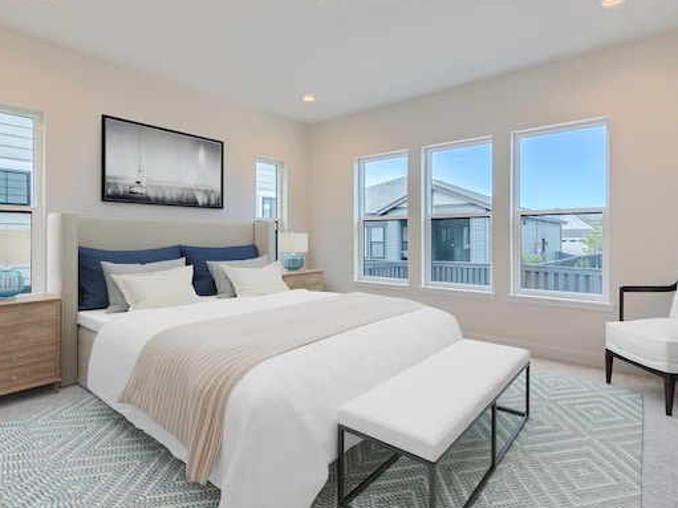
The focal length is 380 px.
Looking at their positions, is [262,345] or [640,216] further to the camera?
[640,216]

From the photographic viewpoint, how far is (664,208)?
3.04m

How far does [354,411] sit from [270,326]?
84 cm

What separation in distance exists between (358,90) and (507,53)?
157 centimetres

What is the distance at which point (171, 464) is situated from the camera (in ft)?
6.55

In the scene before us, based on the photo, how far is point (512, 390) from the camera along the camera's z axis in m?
2.87

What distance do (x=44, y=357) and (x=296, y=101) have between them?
3.53 meters

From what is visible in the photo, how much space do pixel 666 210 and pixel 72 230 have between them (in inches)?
189

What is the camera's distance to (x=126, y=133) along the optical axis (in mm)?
3655

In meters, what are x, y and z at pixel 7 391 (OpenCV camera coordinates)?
(-2.29, 0.95, 2.69)

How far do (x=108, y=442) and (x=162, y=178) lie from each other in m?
2.58

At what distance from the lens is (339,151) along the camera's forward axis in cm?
520

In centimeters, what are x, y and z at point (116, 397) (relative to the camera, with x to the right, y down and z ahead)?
(-132, 85, 230)

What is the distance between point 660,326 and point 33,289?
16.3ft

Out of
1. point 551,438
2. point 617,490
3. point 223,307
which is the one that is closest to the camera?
point 617,490

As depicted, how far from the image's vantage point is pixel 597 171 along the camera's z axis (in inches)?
135

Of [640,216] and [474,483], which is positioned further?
[640,216]

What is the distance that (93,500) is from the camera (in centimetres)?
174

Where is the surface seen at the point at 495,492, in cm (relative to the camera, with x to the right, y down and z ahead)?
(73, 110, 175)

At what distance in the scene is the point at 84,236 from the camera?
10.7 feet

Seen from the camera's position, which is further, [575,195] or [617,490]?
[575,195]

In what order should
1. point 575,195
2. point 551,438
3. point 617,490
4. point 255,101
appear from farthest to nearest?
point 255,101 → point 575,195 → point 551,438 → point 617,490

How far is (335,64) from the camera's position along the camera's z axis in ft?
11.7
